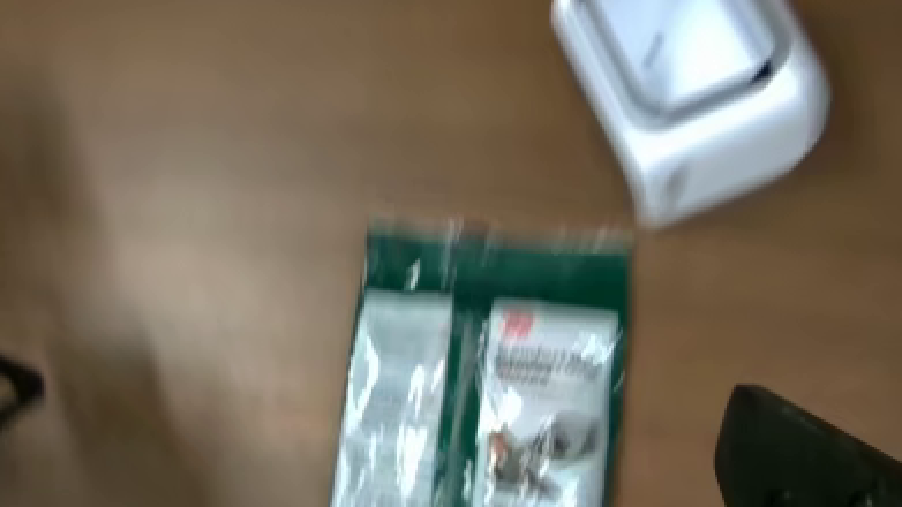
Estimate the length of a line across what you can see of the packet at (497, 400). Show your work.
True span ≈ 13.7 cm
Edge pixels: (346, 390), (618, 409)
Span in pixels = √((618 − 346)² + (409 − 390)²) = 273 px
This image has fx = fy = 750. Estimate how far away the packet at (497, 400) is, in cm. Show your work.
Distance from the camera = focal length × true span ÷ span in pixels = 750 × 13.7 ÷ 273 = 37.6 cm
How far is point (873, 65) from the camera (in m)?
0.39
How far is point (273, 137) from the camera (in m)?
0.49
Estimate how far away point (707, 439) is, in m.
0.34
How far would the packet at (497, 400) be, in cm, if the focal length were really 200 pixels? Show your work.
Distance from the camera = focal length × true span ÷ span in pixels = 200 × 13.7 ÷ 273 = 10.0 cm
